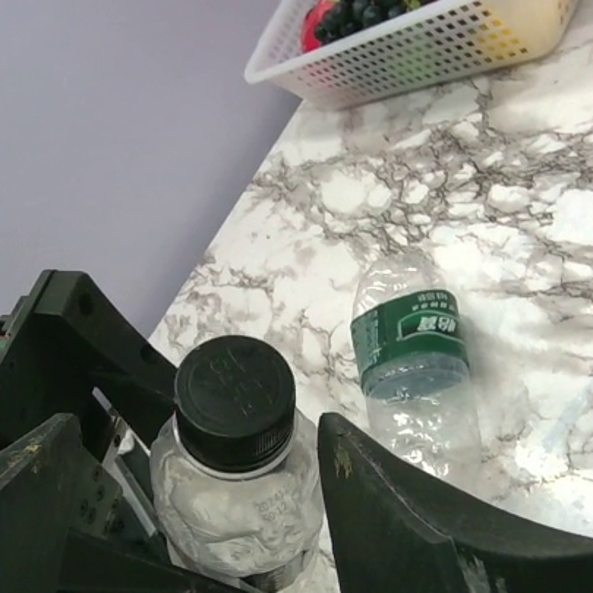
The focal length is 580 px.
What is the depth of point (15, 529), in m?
0.103
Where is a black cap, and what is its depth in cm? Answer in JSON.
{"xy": [235, 385], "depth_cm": 14.0}
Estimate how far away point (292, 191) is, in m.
0.667
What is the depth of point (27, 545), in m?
0.109
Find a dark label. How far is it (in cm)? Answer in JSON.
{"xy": [413, 324], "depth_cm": 38.2}
